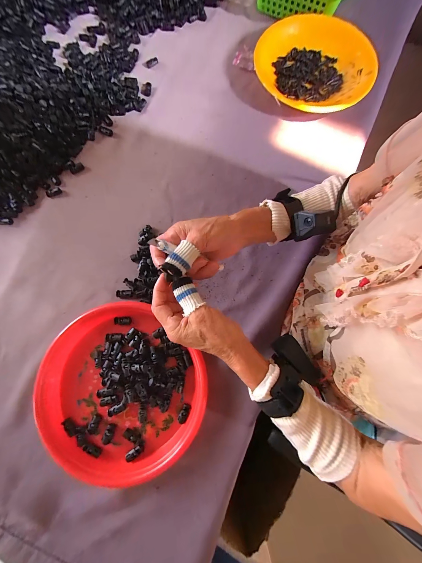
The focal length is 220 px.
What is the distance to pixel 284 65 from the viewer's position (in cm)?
48.3

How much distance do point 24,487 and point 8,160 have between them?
1.780ft

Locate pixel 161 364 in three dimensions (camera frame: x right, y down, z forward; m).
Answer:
(-0.080, 0.134, 0.351)

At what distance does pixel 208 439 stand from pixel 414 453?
10.30 inches

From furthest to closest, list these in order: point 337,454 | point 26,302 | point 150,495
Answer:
point 26,302, point 150,495, point 337,454

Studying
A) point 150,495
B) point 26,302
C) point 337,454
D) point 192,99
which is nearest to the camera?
point 337,454

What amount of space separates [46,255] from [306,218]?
436 millimetres

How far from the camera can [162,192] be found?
0.431 meters

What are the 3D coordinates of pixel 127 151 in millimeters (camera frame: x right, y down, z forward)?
(-172, -267, 448)

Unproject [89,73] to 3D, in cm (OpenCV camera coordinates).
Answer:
(-25.9, -44.0, 46.1)

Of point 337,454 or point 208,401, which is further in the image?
point 208,401

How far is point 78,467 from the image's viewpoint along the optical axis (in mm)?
316

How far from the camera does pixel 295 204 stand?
0.313m

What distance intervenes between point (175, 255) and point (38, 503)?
0.426 m

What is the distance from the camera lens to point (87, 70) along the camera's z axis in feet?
1.531

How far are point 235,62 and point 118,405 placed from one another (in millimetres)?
722

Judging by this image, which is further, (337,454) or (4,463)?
(4,463)

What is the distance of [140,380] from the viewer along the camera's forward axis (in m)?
0.342

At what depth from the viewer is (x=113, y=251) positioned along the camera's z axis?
0.408m

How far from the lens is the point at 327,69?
0.480 m

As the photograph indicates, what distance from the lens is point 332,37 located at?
476mm

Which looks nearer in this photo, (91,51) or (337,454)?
(337,454)

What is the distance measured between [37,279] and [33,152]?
0.785 ft
